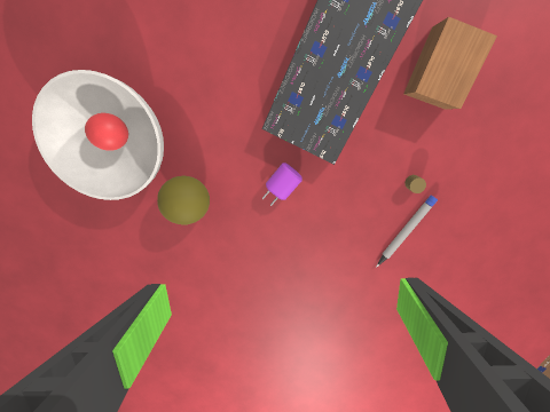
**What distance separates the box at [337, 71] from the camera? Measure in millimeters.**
About 274mm.

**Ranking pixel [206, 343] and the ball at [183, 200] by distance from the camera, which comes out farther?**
Pixel [206, 343].

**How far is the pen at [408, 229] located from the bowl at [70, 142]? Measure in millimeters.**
About 411mm.

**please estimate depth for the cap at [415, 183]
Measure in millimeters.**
About 312mm.

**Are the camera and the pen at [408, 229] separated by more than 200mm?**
Yes.

